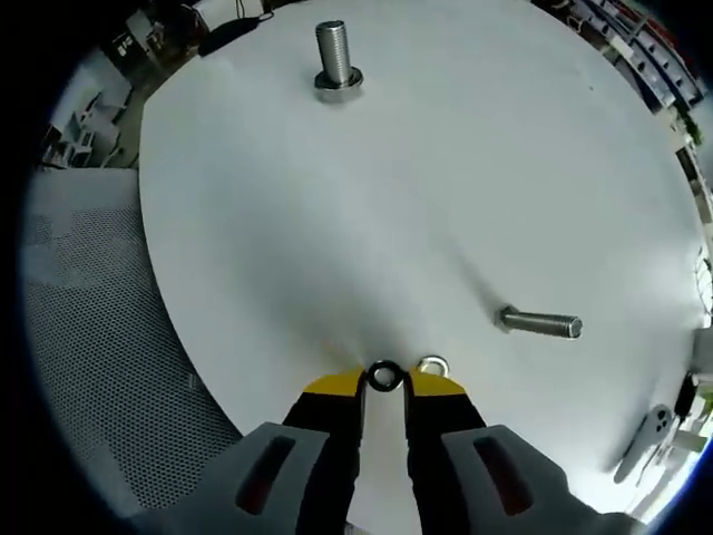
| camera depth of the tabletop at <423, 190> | 134 mm. |
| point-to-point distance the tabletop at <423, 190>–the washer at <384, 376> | 110 mm. |
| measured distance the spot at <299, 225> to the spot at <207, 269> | 72 mm. |
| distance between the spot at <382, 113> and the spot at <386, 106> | 8 mm. |
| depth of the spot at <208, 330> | 124 mm. |
